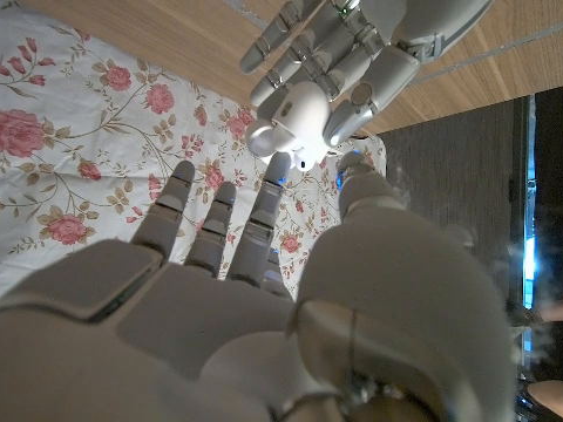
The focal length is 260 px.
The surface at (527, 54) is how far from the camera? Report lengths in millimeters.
494 mm
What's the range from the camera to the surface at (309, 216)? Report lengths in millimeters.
914 mm
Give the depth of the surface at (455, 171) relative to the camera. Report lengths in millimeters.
1652 mm
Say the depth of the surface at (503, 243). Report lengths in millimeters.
1507 mm
